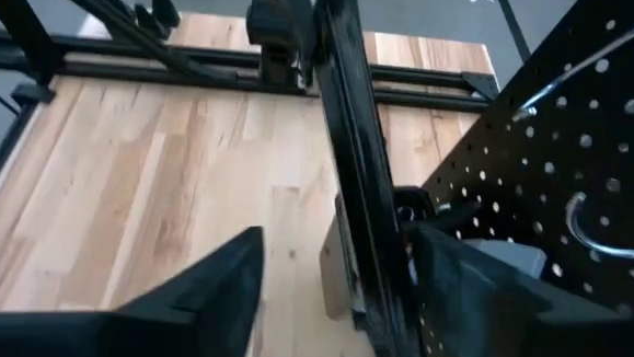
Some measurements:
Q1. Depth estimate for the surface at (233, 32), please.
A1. It's roughly 0.65 metres from the lens.

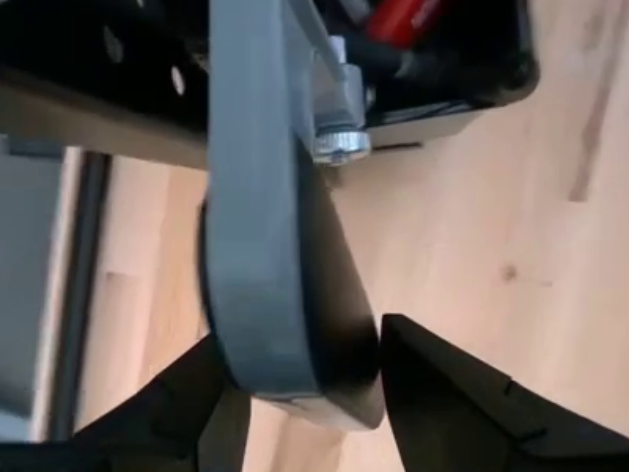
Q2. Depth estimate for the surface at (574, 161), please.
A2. It's roughly 0.37 metres from the lens.

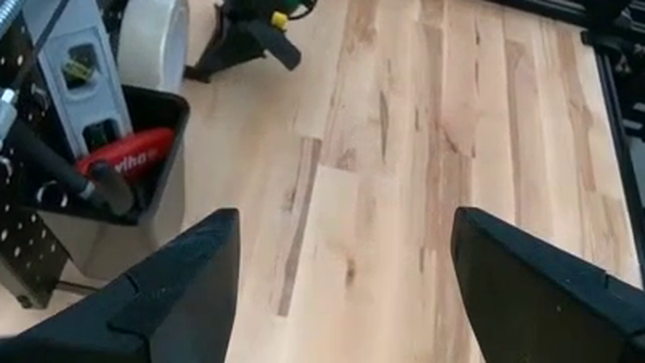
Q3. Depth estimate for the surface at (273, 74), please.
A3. It's roughly 0.60 metres from the lens.

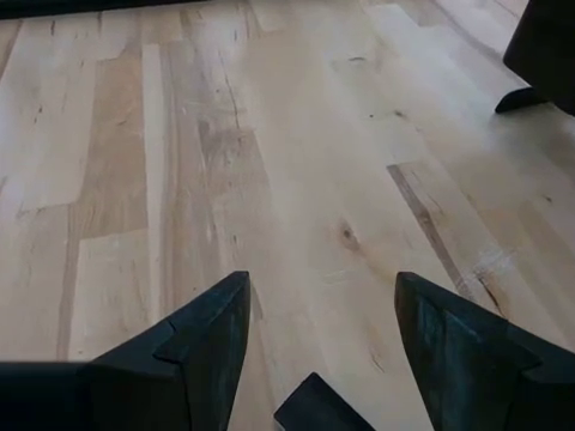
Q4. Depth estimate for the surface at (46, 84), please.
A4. It's roughly 0.36 metres from the lens.

